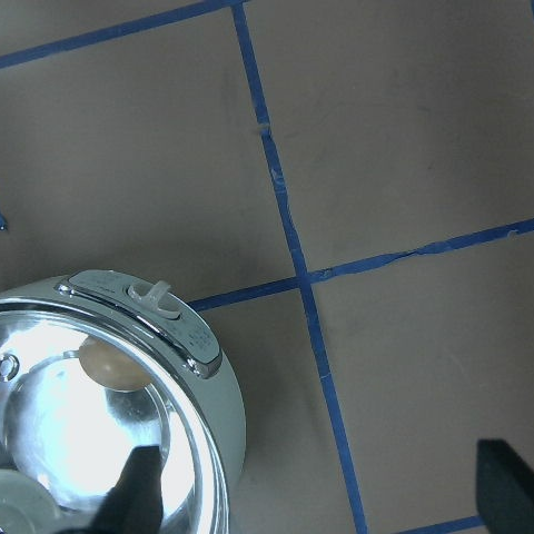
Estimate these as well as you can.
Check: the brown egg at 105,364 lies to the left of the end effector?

yes

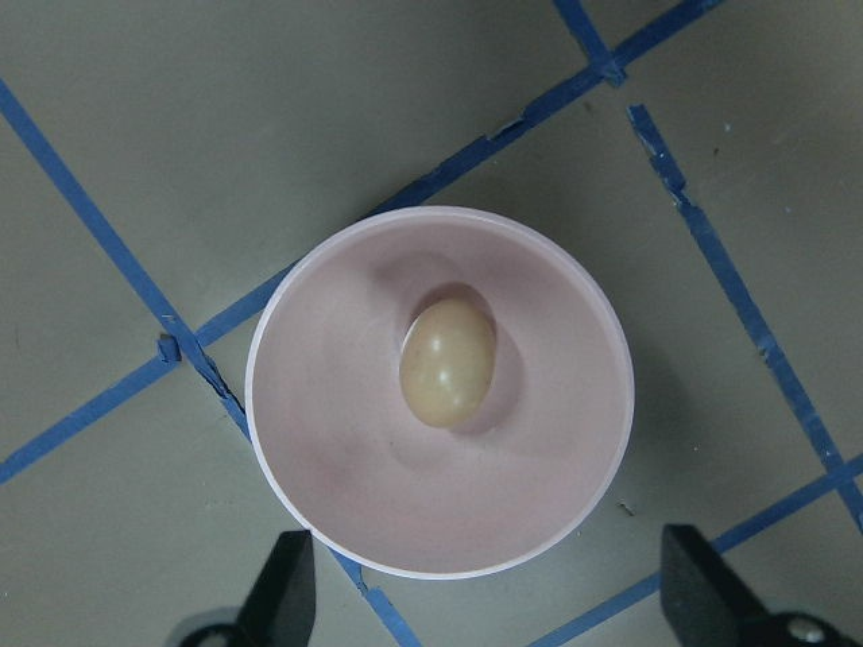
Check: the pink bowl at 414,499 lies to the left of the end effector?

yes

